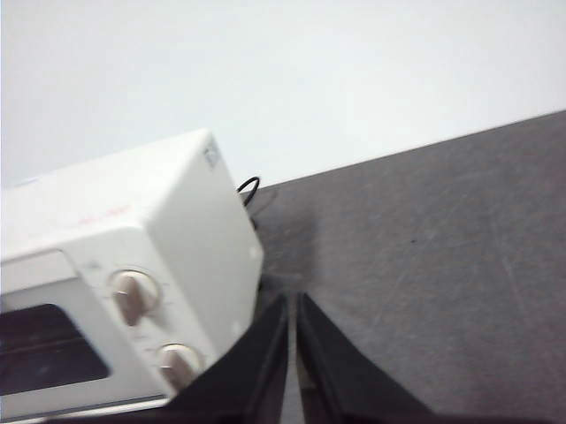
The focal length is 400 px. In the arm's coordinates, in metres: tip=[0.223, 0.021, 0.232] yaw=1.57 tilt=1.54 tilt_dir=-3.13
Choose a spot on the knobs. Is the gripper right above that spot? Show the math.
Knobs: at (135, 296)
Spot straight below the gripper: below the image
Error right in the image ≈ -0.131 m
Error up in the image ≈ 0.131 m
Image right, in the arm's axes = (cos(yaw), sin(yaw)) = (cos(1.57), sin(1.57)) = (0.001, 1.000)
Image up, in the arm's axes = (-sin(yaw), cos(yaw)) = (-1.000, 0.001)
Move = error right × image right + error up × image up = -0.131 × (0.001, 1.000) + 0.131 × (-1.000, 0.001) = (-0.131, -0.131) m
Goal = tip + move = (0.223, 0.021) + (-0.131, -0.131) = (0.092, -0.110) m
Length of the move = √((-0.131)² + (-0.131)²) = 0.185 m
Lined up (within 0.02 m)? 0.185 ≥ 0.02, so no
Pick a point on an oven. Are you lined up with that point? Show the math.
Oven: at (133, 266)
Spot straight below the gripper: below the image
Error right in the image ≈ -0.125 m
Error up in the image ≈ 0.137 m
Image right, in the arm's axes = (cos(yaw), sin(yaw)) = (cos(1.57), sin(1.57)) = (0.001, 1.000)
Image up, in the arm's axes = (-sin(yaw), cos(yaw)) = (-1.000, 0.001)
Move = error right × image right + error up × image up = -0.125 × (0.001, 1.000) + 0.137 × (-1.000, 0.001) = (-0.137, -0.125) m
Goal = tip + move = (0.223, 0.021) + (-0.137, -0.125) = (0.086, -0.104) m
Length of the move = √((-0.137)² + (-0.125)²) = 0.185 m
Lined up (within 0.02 m)? 0.185 ≥ 0.02, so no
